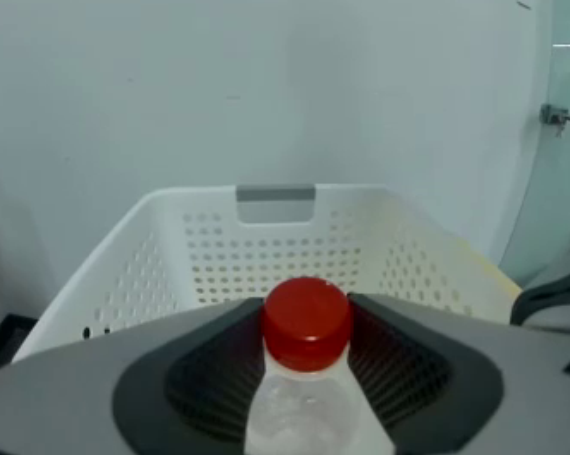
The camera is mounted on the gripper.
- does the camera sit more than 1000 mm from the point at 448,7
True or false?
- false
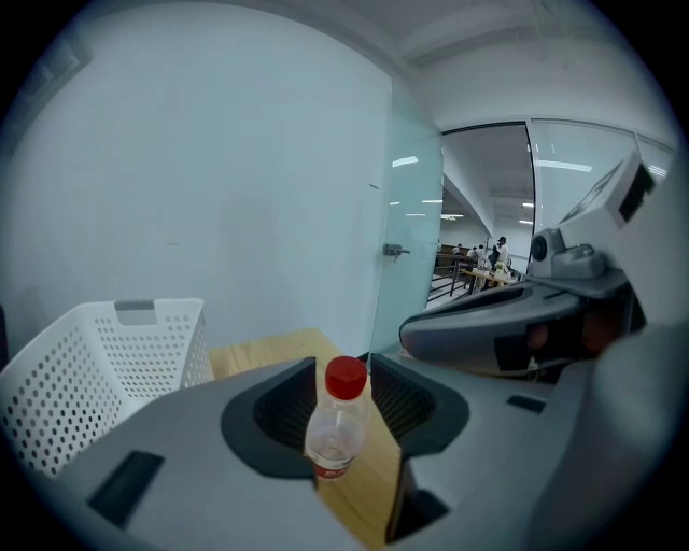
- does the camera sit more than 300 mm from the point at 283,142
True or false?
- true
